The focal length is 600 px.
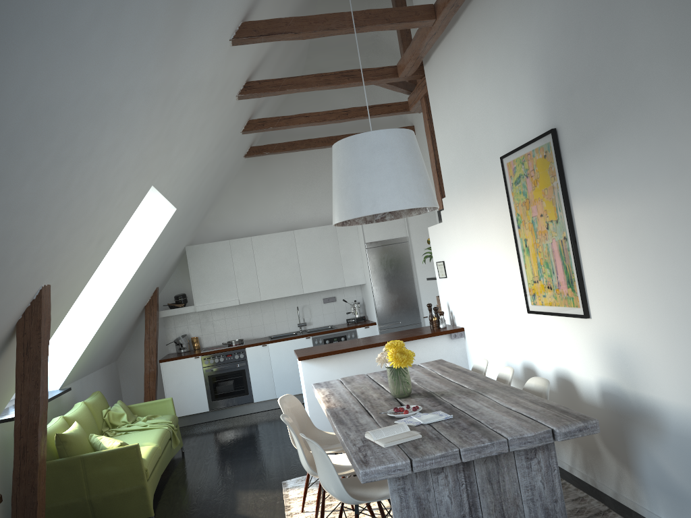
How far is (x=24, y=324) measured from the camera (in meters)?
3.74

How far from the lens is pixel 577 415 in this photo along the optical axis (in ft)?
9.35

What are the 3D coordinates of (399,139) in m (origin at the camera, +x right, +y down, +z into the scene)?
(0.33, -0.73, 3.65)

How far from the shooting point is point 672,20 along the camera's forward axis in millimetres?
2608

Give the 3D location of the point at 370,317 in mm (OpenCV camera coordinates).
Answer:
(356, 843, 8640)

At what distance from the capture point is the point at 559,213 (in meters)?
3.75

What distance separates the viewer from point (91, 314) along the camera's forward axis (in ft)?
19.9

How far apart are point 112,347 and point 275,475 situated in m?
3.32

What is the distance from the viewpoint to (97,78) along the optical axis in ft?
9.27

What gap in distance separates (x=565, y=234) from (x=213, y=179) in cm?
466

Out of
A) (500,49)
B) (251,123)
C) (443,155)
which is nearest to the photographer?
(500,49)

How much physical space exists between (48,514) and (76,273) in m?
1.82

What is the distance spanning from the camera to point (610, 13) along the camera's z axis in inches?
119

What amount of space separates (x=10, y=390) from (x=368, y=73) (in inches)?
165

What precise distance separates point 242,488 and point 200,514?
1.65 feet

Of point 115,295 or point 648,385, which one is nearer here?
point 648,385

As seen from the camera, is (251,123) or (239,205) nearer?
(251,123)

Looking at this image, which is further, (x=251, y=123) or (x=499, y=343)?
(x=251, y=123)

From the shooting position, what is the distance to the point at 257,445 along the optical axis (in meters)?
6.30

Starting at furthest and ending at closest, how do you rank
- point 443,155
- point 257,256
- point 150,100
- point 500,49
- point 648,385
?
point 257,256 > point 443,155 > point 500,49 > point 150,100 > point 648,385

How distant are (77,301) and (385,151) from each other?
3.99 meters

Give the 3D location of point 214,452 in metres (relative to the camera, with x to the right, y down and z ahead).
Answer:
(-1.38, 2.04, 6.31)

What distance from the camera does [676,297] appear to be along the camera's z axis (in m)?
2.86
